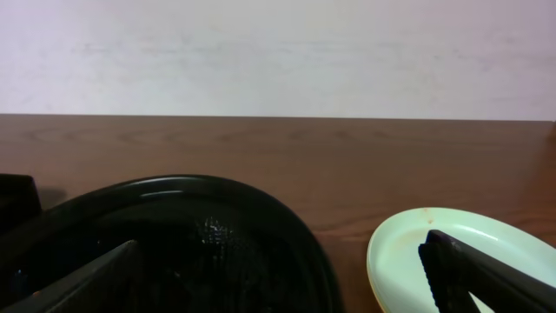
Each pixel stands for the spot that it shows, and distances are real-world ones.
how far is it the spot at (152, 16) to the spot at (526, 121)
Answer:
0.810 m
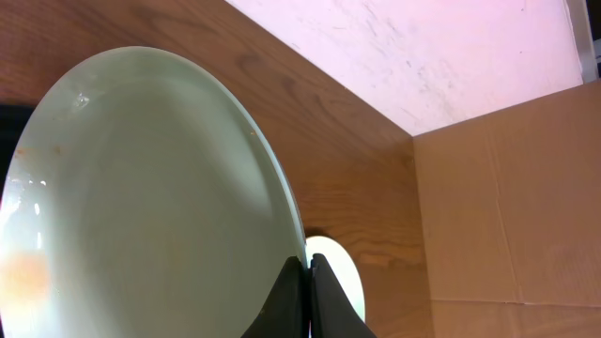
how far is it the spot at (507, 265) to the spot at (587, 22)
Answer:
0.453 m
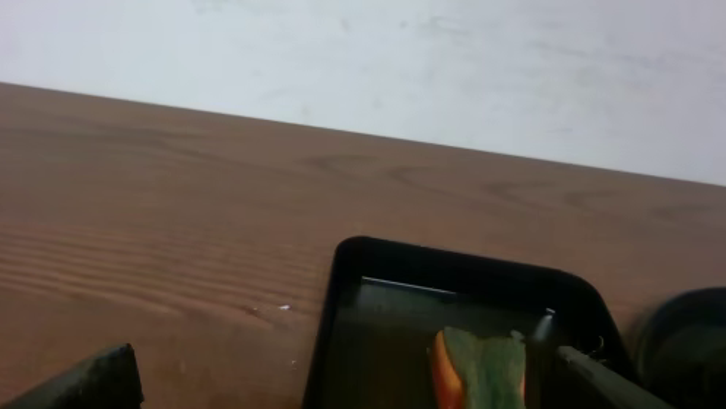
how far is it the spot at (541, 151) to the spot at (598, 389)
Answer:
0.583 m
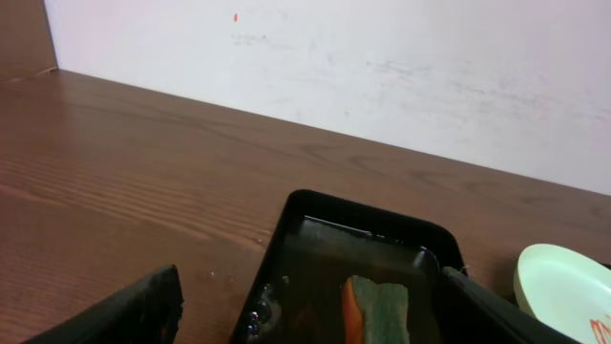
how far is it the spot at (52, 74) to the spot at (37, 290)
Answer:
0.520 m
